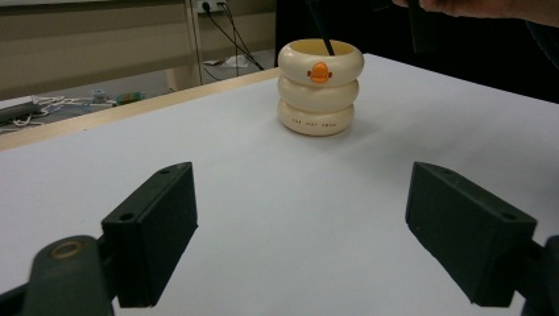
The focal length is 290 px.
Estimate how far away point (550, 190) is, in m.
0.30
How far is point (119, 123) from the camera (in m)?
0.39
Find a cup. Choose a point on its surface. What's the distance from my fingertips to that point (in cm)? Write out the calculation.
Where the fingertips would meet: pixel (303, 177), depth ≈ 11.4 cm
Cup: pixel (317, 80), depth ≈ 31.4 cm
Ahead = object depth − fingertip depth = 31.4 − 11.4 = 20.0 cm
Right of the fingertips ≈ 3.2 cm
Down from the fingertips ≈ -9.2 cm
Distance = √(ahead² + right² + down²) = √(20.0² + 3.2² + (-9.2)²) = 22.2 cm
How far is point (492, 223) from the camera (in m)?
0.07
